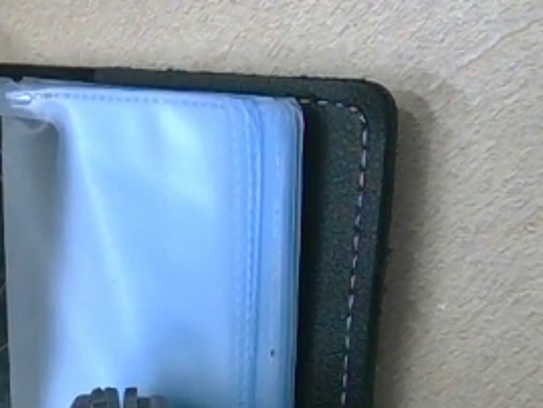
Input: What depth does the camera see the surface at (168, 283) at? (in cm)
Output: Roughly 14.6 centimetres from the viewpoint.
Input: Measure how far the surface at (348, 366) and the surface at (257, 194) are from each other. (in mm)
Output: 29 millimetres or so.
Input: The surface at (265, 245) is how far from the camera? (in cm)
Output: Estimated at 13.6 centimetres.
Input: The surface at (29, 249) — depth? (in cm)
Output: Roughly 16.0 centimetres from the viewpoint.
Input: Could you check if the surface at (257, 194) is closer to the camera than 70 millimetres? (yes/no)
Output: No
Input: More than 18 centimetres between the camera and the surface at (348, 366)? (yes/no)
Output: No
